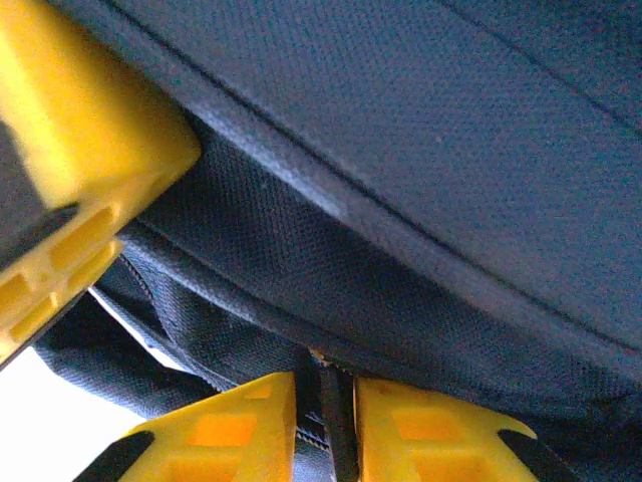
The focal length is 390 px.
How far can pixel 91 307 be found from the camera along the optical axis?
0.112 meters

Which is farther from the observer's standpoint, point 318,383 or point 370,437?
point 318,383

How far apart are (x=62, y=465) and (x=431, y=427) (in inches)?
7.92

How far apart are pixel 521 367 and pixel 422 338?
19 mm

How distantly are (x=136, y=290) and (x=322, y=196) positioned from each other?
58 mm

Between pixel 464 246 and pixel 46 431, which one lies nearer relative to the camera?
pixel 464 246

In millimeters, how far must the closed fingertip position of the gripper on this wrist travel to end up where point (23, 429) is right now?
189

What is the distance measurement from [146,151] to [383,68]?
0.034m

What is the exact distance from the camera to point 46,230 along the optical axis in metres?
0.043

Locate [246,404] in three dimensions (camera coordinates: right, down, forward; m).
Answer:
(-0.014, 0.031, 0.074)

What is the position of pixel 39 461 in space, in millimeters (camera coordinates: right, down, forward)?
(-139, 108, 191)

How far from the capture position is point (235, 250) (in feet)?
0.233

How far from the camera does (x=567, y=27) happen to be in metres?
0.056

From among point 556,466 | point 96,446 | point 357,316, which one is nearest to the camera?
point 556,466

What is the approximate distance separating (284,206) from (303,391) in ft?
0.141

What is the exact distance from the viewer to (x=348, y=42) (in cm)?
5.4

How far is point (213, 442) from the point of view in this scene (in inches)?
2.84

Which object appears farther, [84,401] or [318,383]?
[84,401]

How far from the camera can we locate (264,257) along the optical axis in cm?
7.1

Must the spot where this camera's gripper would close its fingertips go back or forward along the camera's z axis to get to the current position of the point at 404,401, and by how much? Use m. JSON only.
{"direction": "back", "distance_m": 0.019}

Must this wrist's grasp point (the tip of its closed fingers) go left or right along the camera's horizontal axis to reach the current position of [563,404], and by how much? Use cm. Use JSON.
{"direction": "right", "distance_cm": 4.5}

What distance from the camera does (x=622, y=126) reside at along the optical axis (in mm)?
58

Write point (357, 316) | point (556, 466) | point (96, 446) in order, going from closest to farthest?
point (556, 466), point (357, 316), point (96, 446)

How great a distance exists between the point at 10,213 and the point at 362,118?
0.042 m

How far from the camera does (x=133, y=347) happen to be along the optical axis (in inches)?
4.63

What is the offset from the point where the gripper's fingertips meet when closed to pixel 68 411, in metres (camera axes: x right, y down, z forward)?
(-0.124, 0.047, 0.094)

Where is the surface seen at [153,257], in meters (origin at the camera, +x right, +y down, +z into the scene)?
(-0.030, 0.003, 0.070)
